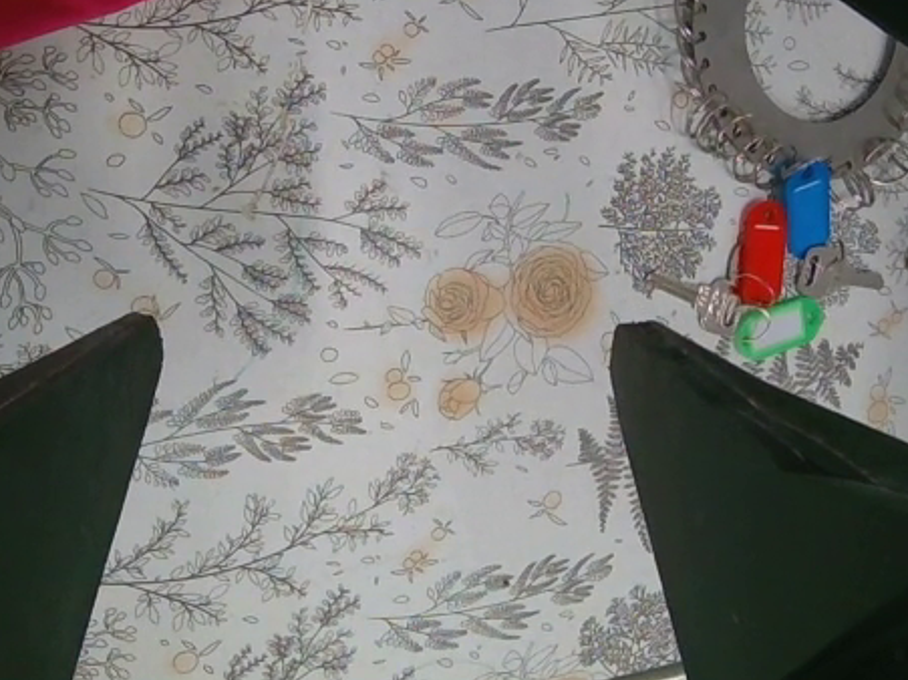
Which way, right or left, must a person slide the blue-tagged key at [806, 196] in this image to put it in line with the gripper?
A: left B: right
A: left
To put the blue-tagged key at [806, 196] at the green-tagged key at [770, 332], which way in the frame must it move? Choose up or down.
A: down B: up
A: down
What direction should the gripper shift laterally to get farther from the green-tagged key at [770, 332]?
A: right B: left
B: left
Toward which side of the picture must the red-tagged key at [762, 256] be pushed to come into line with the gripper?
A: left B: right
A: left
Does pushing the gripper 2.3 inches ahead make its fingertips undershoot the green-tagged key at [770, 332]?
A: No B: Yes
B: Yes
